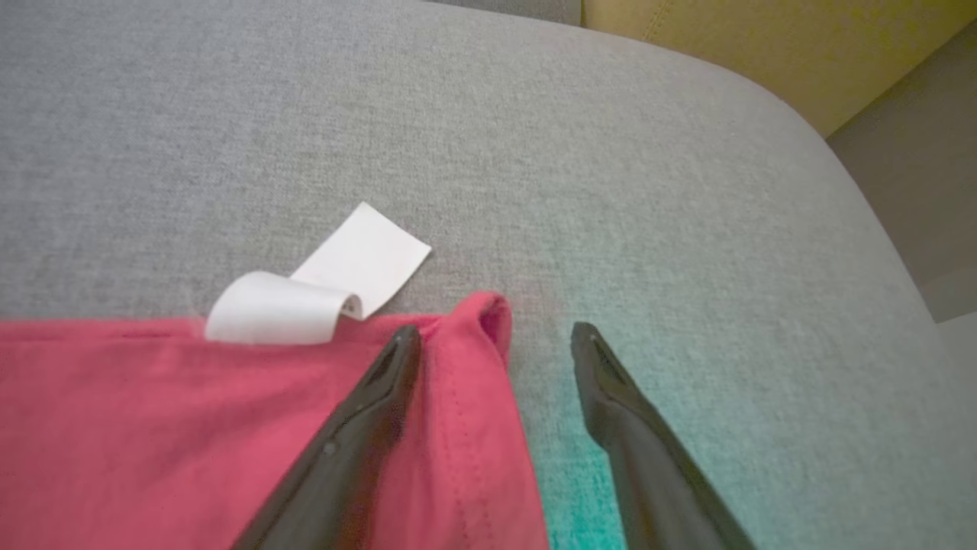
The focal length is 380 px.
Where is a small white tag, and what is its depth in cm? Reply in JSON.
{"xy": [320, 293], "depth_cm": 8.8}
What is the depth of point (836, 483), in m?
0.118
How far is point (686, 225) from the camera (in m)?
0.148
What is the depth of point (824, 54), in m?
0.310
